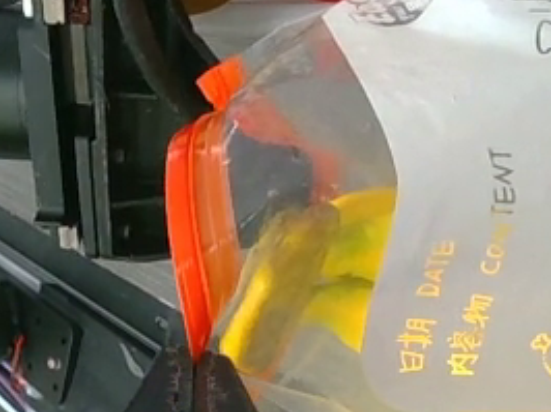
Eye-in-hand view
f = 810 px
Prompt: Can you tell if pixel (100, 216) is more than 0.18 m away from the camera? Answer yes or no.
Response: Yes.

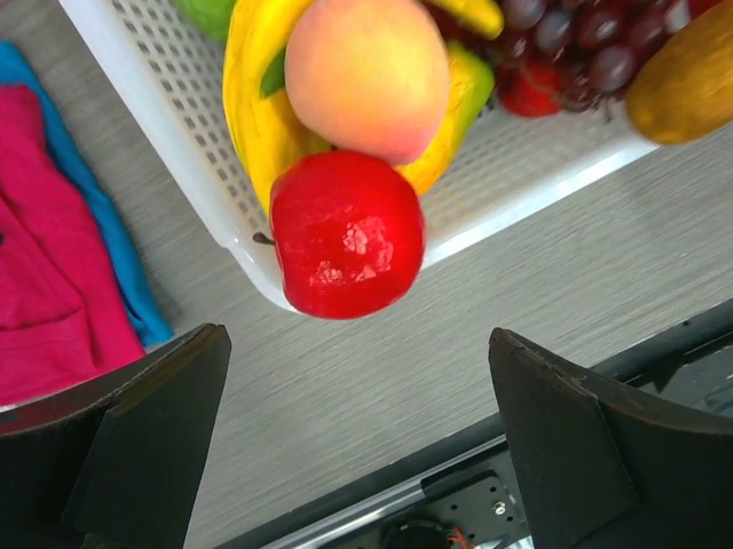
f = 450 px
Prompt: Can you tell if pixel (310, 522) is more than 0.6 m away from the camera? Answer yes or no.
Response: No.

